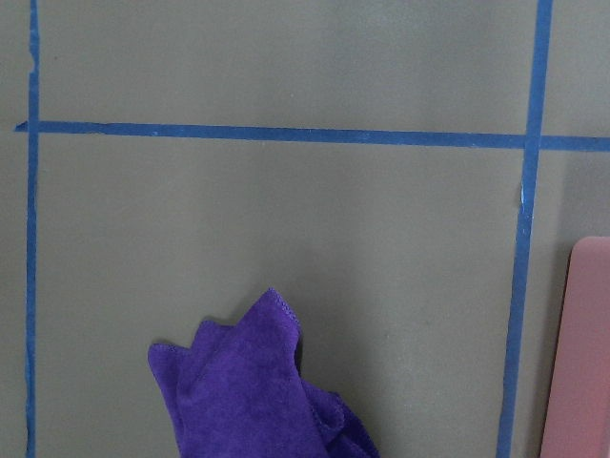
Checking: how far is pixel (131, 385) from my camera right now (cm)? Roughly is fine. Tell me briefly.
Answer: It's roughly 38cm from the lens.
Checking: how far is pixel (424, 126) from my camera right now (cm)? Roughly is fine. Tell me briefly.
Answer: It's roughly 32cm from the lens.
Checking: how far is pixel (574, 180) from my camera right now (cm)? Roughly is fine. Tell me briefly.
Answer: It's roughly 31cm from the lens.
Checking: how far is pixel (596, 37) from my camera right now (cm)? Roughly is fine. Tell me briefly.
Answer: It's roughly 30cm from the lens.
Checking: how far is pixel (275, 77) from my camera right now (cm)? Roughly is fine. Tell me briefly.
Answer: It's roughly 34cm from the lens.
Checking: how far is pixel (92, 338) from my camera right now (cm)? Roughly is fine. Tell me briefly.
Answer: It's roughly 38cm from the lens.
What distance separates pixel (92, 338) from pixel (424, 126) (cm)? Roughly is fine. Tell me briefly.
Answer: ~32cm
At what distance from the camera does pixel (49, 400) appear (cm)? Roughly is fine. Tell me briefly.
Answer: Looks like 39cm.
